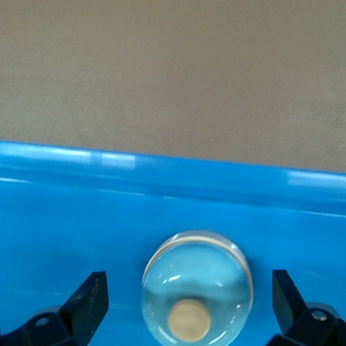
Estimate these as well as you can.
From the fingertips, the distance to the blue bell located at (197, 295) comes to 0.029m.
